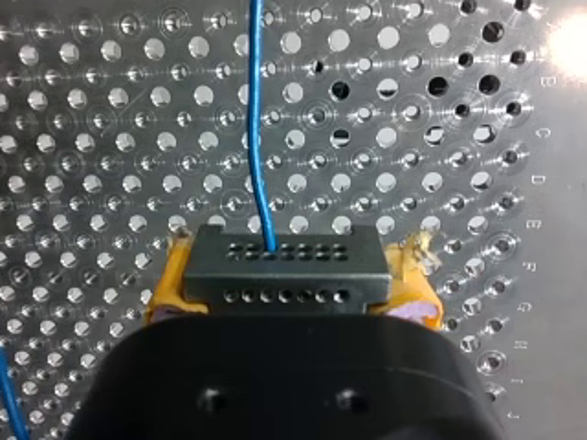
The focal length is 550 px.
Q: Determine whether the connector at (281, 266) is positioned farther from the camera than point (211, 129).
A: No.
